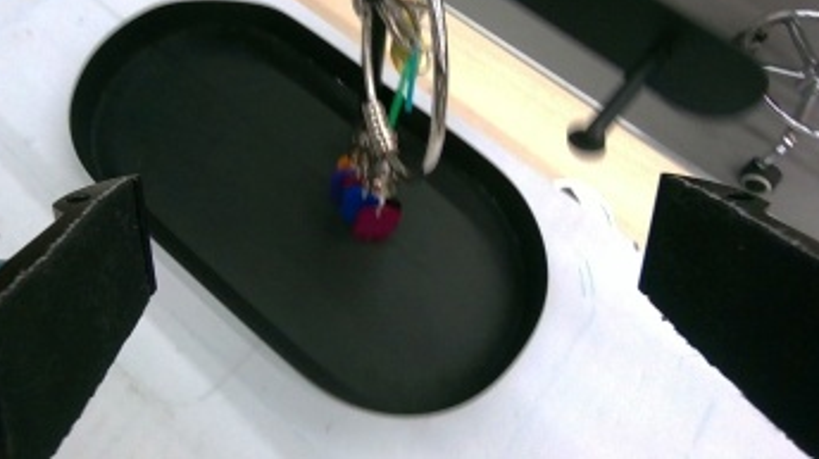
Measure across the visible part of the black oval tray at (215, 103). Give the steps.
True size ≈ 29.8 cm
Edges: (109, 39), (511, 360)
Size in pixels = sqrt((511 - 109)^2 + (360 - 39)^2) = 514 px
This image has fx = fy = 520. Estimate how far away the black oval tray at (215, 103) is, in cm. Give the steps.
Depth = focal length * true size / size in pixels = 520 * 29.8 / 514 = 30.1 cm
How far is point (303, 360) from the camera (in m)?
0.266
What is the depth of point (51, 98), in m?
0.331
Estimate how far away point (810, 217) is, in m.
1.041
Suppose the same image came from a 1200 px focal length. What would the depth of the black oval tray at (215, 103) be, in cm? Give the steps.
Depth = focal length * true size / size in pixels = 1200 * 29.8 / 514 = 69.6 cm
